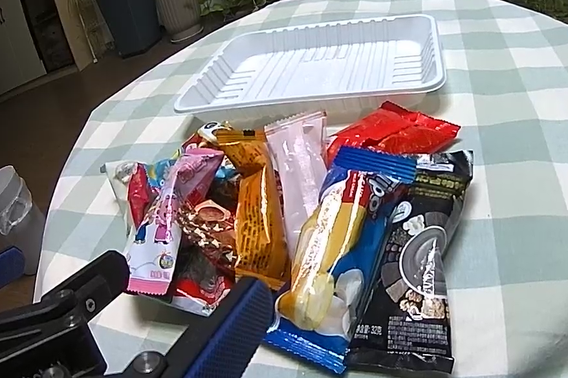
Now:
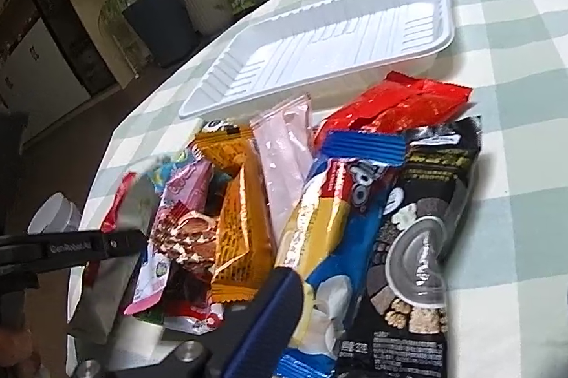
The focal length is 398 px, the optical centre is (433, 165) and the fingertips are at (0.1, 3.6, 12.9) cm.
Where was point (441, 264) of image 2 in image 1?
[442, 266]
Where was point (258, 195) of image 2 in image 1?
[275, 194]
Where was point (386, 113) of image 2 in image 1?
[390, 137]
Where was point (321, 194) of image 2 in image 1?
[342, 199]
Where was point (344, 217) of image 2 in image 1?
[362, 220]
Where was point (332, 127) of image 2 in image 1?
[344, 143]
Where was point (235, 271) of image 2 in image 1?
[256, 259]
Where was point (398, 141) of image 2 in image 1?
[407, 162]
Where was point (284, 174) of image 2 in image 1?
[299, 178]
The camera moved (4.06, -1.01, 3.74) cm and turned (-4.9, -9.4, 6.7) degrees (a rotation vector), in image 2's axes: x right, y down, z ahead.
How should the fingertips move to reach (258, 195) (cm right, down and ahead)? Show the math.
Same point in image 1: (275, 194)
Lens distortion: significant, but it mostly cancels in the depth
Corrected for the turn = (275, 194) rotated by (4.9, 9.4, -6.7) degrees = (349, 173)
Parallax in x = 349 - 258 = 91 px
Pixels from centre = 349 - 433 = -84 px
Depth = (focal length * move right - pixels from centre * move ahead) / parallax = (398 * 4.06 - (-84) * 3.74) / 91 = (1615.88 - (-314.16)) / 91 = 1930.04 / 91 = 21.2 cm
Right of the camera ~ -10.1 cm
Down from the camera ~ 1.7 cm
Offset = (right, down, depth) - fingertips = (-10.1, 1.7, 21.2) - (0.1, 3.6, 12.9) = (-10.2, -1.9, 8.3) cm
Between the fingers? no
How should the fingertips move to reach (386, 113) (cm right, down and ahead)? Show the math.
Same point in image 1: (390, 137)
Lens distortion: small
Corrected for the turn = (390, 137) rotated by (4.9, 9.4, -6.7) degrees = (450, 104)
Parallax in x = 450 - 386 = 64 px
Pixels from centre = 450 - 433 = 17 px
Depth = (focal length * move right - pixels from centre * move ahead) / parallax = (398 * 4.06 - 17 * 3.74) / 64 = (1615.88 - 63.58) / 64 = 1552.3 / 64 = 24.3 cm
Right of the camera = (x - centre x) * depth / focal length = (386 - 433) * 24.3 / 398 = -2.9 cm
Down from the camera = (y - centre y) * depth / focal length = (113 - 165) * 24.3 / 398 = -3.2 cm
Offset = (right, down, depth) - fingertips = (-2.9, -3.2, 24.3) - (0.1, 3.6, 12.9) = (-3.0, -6.8, 11.4) cm
Between the fingers? no
